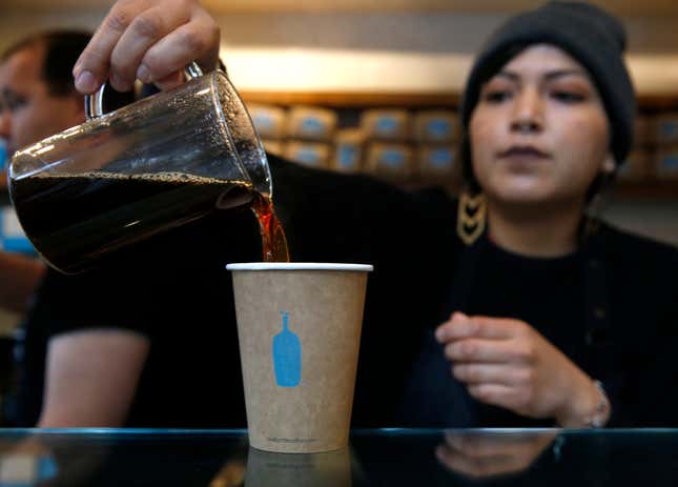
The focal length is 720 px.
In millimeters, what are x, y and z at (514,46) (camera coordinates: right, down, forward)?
(324, -363, 1319)

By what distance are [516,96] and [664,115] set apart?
127 cm

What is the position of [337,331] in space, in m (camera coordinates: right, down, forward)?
(0.00, 0.07, 0.57)

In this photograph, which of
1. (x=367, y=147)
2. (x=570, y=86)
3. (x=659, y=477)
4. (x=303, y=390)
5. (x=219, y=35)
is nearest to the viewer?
(x=659, y=477)

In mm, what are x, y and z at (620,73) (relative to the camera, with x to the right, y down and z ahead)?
(528, -319, 1341)

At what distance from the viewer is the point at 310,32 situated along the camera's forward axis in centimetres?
278

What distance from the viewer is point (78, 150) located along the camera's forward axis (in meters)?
0.62

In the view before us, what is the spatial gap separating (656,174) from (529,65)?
1296 millimetres

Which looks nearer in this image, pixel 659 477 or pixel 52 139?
pixel 659 477

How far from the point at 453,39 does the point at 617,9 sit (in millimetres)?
620

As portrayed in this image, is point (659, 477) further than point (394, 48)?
No

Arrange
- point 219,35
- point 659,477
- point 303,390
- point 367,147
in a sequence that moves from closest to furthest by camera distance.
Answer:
point 659,477
point 303,390
point 219,35
point 367,147

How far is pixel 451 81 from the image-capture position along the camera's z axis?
8.88 ft

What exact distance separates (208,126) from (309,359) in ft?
0.71

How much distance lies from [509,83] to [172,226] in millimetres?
880

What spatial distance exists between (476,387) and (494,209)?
53 centimetres

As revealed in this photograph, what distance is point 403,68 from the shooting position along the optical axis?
2721mm

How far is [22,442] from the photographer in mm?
569

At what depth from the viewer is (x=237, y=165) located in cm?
61

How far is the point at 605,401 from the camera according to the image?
108cm

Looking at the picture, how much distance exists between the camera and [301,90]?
2562 millimetres

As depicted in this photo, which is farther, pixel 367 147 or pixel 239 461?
pixel 367 147

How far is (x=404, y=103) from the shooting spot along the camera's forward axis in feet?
8.53
